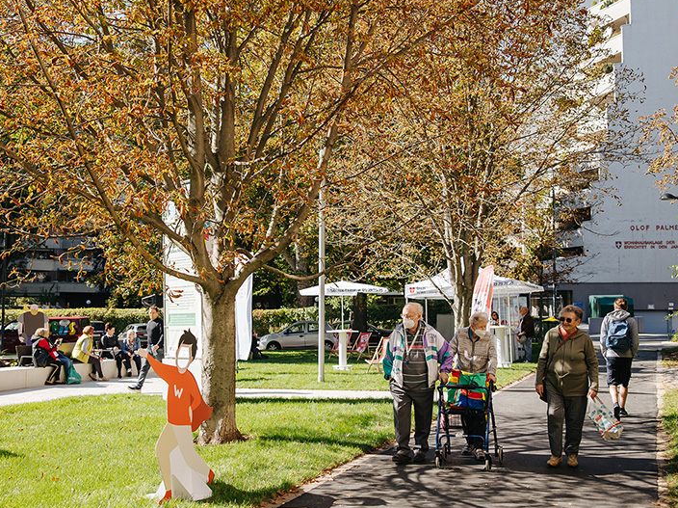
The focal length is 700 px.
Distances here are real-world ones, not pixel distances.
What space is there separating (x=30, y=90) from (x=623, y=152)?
15.5m

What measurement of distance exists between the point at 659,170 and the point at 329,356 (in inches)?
530

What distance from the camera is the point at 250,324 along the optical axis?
1556cm

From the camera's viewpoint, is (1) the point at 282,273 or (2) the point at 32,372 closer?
(1) the point at 282,273

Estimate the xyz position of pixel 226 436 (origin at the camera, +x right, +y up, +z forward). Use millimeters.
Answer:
(-1453, -2358, 9021)

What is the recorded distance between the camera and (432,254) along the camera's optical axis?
26.2 meters

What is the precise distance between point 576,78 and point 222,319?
1357 cm

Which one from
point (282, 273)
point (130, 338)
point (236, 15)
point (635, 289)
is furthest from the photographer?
point (635, 289)

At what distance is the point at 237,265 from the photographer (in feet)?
29.7

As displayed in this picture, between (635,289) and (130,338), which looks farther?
(635,289)

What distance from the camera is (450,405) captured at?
27.2 ft

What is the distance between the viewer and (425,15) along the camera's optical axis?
941 centimetres

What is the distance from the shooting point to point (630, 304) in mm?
45807

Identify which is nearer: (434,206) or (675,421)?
(675,421)

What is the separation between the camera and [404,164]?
54.1 ft

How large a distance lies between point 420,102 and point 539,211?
1353 centimetres

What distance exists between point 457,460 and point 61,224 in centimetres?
565

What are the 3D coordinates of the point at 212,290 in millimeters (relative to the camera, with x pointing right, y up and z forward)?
(-1604, -464, 8835)

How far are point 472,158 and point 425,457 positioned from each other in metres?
9.59

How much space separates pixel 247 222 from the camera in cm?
785

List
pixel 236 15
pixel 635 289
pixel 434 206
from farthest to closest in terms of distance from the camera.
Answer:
pixel 635 289 > pixel 434 206 > pixel 236 15

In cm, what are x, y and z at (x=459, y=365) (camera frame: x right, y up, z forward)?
(153, -142, 884)

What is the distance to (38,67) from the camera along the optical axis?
7.52 metres
